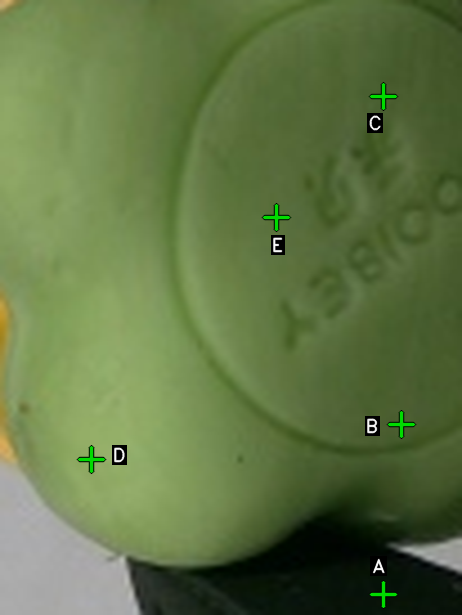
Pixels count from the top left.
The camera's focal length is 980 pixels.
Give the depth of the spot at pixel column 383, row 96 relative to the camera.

7.5 cm.

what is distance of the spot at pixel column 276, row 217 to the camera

7.2 cm.

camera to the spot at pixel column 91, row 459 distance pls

7.2 cm.

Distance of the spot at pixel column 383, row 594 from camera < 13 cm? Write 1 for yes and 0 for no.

1

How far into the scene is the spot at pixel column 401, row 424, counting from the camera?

7.8 cm.

